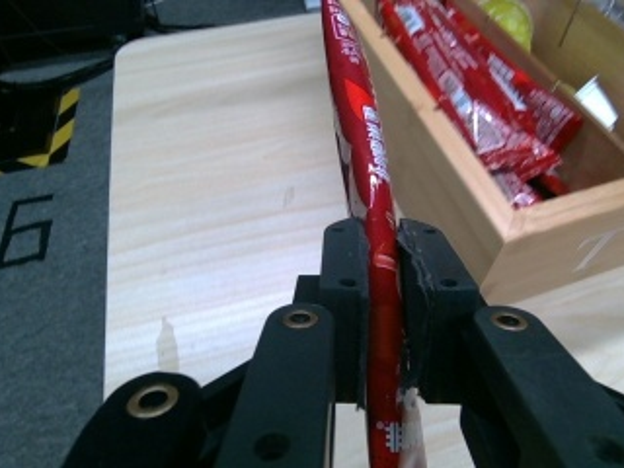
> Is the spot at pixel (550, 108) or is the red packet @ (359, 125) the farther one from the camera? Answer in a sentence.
Of the spot at pixel (550, 108) and the red packet @ (359, 125), the more distant from the viewpoint is the spot at pixel (550, 108).
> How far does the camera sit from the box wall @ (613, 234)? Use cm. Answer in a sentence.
In camera coordinates, the box wall @ (613, 234) has a depth of 18.5 centimetres.
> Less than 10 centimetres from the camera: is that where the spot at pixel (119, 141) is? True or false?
false
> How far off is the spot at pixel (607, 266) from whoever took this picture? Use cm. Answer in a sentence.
The spot at pixel (607, 266) lies at roughly 21.9 centimetres from the camera.
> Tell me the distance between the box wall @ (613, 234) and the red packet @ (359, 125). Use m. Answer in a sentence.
The distance separating the box wall @ (613, 234) and the red packet @ (359, 125) is roughly 0.155 metres.
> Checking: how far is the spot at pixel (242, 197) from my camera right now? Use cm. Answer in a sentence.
The estimated depth of the spot at pixel (242, 197) from the camera is 27.4 centimetres.
